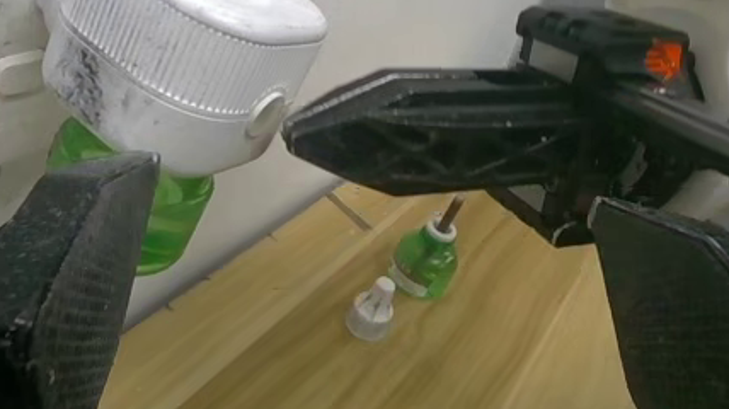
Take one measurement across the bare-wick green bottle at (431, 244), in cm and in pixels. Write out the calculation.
Physical size: about 3.9 cm
Opposite edges: (403, 235), (457, 253)
Apparent size = sqrt((457 - 403)^2 + (253 - 235)^2) = 57 px
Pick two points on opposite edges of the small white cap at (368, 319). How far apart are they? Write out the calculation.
Physical size: about 3.7 cm
Opposite edges: (366, 340), (373, 282)
Apparent size = sqrt((373 - 366)^2 + (340 - 282)^2) = 58 px
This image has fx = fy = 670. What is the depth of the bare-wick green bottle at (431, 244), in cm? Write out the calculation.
Depth = focal length * physical size / apparent size = 670 * 3.9 / 57 = 45.8 cm
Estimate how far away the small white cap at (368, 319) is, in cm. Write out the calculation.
Depth = focal length * physical size / apparent size = 670 * 3.7 / 58 = 42.7 cm
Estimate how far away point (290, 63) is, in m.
0.16
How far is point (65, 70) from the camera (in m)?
0.15
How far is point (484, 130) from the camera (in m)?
0.16
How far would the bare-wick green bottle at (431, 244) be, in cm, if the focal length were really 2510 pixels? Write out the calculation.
Depth = focal length * physical size / apparent size = 2510 * 3.9 / 57 = 171.7 cm
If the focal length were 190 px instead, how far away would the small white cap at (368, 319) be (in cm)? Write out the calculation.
Depth = focal length * physical size / apparent size = 190 * 3.7 / 58 = 12.1 cm
